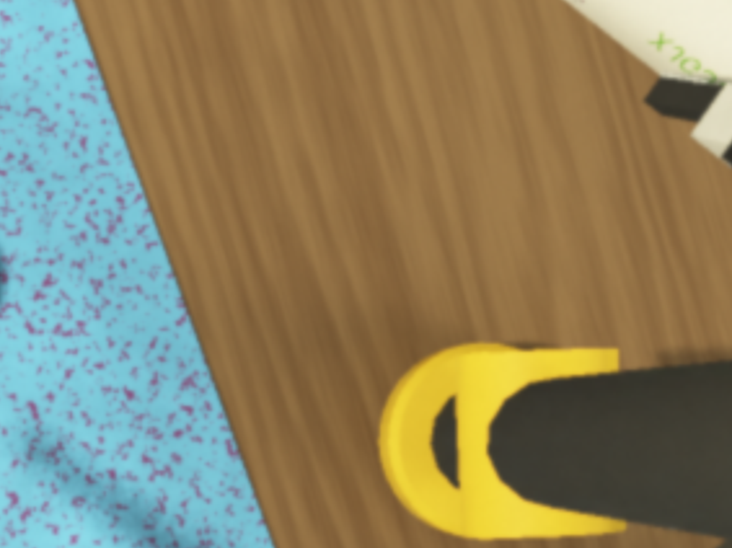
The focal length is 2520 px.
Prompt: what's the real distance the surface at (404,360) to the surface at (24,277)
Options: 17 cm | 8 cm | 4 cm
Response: 17 cm

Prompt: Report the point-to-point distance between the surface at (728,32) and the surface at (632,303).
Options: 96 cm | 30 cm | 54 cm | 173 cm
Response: 30 cm

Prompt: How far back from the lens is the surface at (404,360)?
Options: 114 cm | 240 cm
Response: 114 cm

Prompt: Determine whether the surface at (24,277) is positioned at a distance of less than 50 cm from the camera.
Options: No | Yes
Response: No

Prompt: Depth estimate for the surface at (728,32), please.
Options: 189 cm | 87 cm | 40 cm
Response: 87 cm

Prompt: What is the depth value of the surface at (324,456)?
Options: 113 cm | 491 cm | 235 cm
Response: 113 cm

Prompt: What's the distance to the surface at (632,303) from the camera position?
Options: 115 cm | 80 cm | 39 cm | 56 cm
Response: 115 cm

